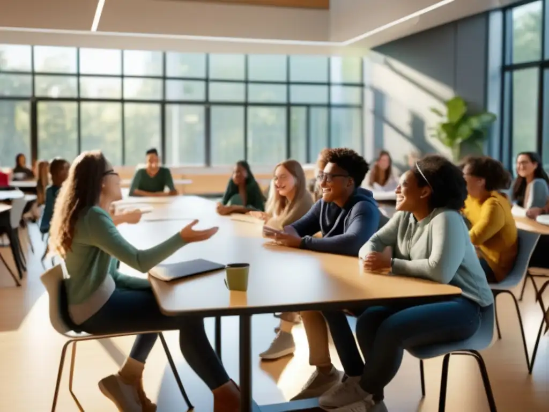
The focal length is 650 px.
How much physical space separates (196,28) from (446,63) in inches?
189

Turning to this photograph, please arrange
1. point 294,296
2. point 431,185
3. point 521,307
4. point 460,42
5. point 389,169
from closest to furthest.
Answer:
point 294,296
point 431,185
point 521,307
point 389,169
point 460,42

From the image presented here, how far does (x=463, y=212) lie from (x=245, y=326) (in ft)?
8.11

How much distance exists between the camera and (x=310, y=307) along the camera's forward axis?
2045mm

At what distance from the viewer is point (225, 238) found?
3.68 m

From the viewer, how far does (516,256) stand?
3.52m

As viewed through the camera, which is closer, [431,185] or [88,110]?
[431,185]

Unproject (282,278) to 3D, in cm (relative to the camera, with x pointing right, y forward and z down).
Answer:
(3, 243, 27)

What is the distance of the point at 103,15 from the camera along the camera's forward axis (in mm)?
11531

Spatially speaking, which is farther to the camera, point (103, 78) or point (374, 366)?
point (103, 78)

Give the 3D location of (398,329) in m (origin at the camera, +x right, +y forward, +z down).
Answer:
(0.46, 2.41, 0.46)

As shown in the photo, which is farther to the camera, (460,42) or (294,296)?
(460,42)

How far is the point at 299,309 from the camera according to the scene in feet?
6.67

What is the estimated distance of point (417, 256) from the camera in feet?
8.57

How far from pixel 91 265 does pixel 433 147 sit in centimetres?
1121

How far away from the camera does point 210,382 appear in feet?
8.52

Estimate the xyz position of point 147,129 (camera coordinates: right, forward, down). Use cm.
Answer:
(-306, 1564, -185)

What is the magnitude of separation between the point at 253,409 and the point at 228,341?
4.62 feet

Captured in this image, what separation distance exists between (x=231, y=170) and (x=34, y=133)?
4599 millimetres

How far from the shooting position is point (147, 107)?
1559 cm

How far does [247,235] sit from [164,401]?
3.50ft

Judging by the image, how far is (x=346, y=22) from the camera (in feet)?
41.2

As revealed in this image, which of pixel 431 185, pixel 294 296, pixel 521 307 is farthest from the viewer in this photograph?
pixel 521 307
